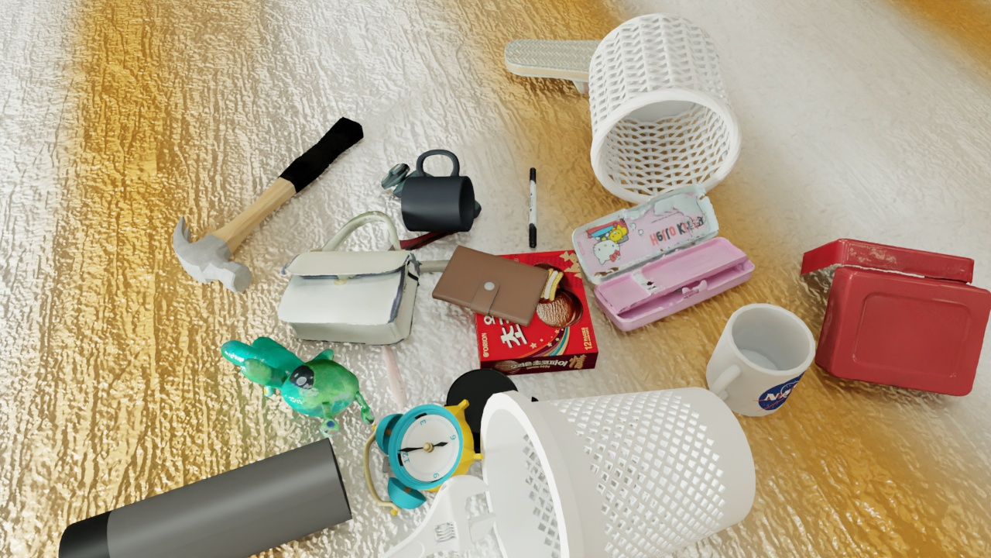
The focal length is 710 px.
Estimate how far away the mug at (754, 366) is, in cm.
77.3
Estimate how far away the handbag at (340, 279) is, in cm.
84.1
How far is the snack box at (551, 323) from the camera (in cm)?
85.0
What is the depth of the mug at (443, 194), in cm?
91.1
